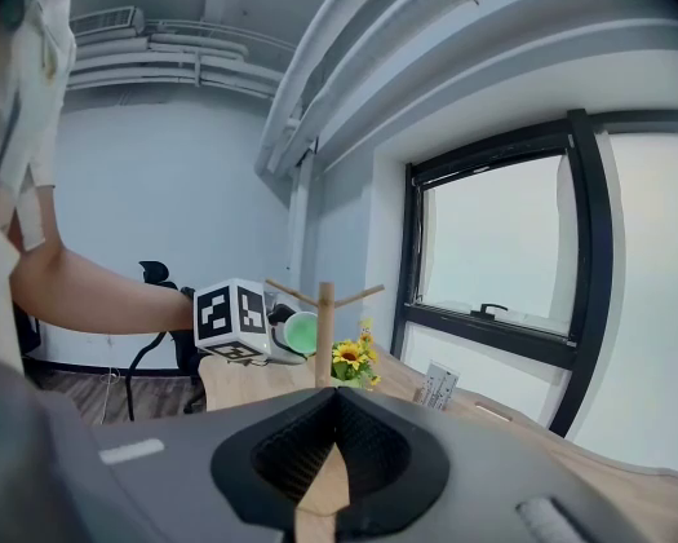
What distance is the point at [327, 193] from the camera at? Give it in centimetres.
158.5 cm.
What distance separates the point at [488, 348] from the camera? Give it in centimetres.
70.0 cm.
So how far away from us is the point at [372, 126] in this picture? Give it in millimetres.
1069 mm.
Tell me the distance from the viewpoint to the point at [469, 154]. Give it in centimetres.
80.5 cm.
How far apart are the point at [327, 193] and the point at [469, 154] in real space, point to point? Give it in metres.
1.075 m.
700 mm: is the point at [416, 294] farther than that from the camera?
Yes.
